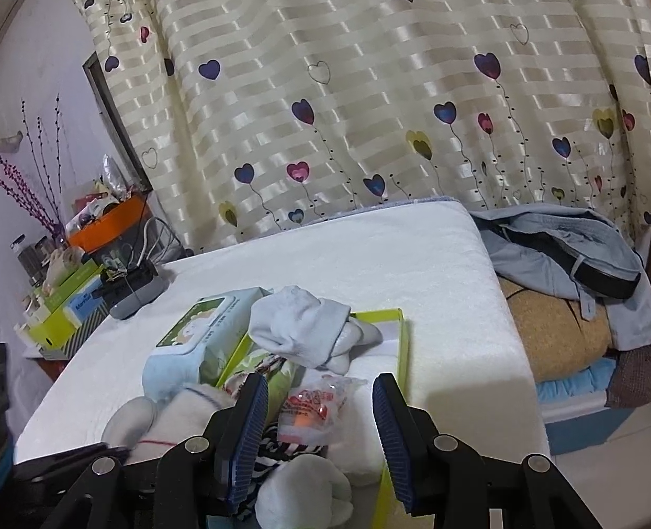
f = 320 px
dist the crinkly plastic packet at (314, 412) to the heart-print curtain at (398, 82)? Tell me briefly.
Close to 63.3 centimeters.

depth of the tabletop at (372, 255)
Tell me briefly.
The depth is 41.8 centimeters.

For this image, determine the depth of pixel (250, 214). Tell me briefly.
Roughly 76.3 centimeters.

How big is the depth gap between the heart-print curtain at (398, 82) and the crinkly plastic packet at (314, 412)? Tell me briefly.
39.4 centimeters farther.

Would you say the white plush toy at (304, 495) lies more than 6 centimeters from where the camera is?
yep

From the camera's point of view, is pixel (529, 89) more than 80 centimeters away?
nope

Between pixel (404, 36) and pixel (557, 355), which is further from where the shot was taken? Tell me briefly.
pixel (404, 36)

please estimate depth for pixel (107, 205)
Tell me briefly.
79.5 centimeters or so.

